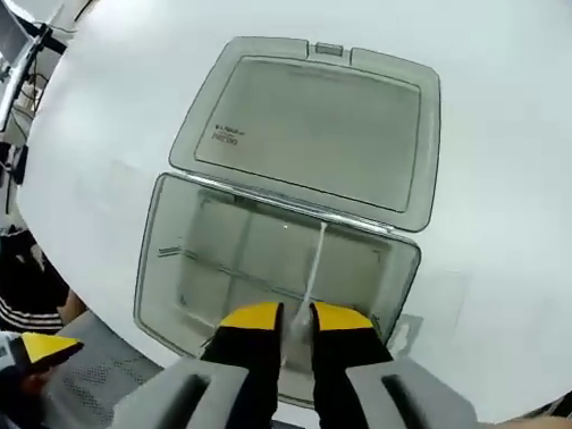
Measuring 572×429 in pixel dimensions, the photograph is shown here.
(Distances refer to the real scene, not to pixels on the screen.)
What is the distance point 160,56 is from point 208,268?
24.2 cm

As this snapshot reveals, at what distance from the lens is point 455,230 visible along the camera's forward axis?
0.143 meters

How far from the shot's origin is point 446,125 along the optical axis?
0.147 m

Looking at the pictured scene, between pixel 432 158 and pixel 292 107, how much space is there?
0.321ft

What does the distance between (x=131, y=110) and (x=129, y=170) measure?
0.073m

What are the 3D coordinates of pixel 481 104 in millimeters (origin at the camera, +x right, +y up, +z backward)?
(170, 91, -139)

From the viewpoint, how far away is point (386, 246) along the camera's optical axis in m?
0.154

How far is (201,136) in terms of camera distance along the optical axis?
5.92 inches

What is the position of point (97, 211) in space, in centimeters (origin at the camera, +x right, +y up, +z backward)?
(-21.5, -0.1, -21.0)

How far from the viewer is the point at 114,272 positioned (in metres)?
0.201

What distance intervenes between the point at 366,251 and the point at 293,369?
0.100 metres

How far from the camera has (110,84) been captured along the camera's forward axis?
22.2 centimetres

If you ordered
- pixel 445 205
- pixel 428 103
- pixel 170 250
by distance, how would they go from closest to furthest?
1. pixel 428 103
2. pixel 445 205
3. pixel 170 250

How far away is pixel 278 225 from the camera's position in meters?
0.167

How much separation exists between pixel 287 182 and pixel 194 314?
0.135 m

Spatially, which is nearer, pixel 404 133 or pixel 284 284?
pixel 404 133

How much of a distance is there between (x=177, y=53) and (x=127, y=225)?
190 millimetres

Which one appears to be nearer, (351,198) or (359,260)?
(351,198)

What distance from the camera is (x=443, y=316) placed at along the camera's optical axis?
0.464 feet

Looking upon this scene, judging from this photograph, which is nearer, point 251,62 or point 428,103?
point 428,103

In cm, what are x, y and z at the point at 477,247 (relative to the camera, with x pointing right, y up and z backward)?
(14.5, -2.9, -13.8)

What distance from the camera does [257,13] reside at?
0.184 metres

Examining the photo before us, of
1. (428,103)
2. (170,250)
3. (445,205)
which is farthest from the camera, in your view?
(170,250)
